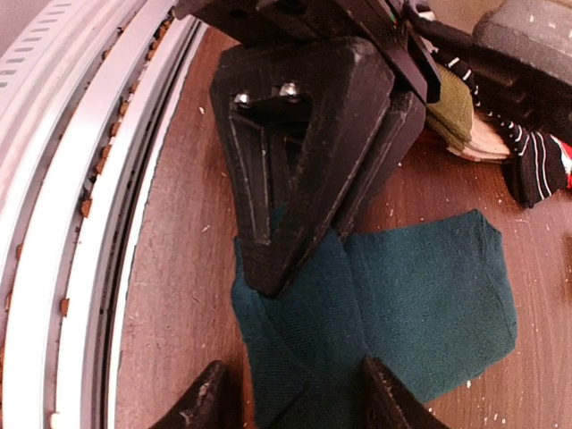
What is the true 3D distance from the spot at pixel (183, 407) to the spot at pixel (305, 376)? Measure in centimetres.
4.2 centimetres
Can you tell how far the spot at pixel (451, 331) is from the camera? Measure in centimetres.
12.8 centimetres
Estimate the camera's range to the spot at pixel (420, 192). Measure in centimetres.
16.0 centimetres
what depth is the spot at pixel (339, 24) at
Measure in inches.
2.5 inches
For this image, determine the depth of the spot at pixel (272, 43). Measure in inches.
3.4 inches
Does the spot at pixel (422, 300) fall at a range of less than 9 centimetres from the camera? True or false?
False
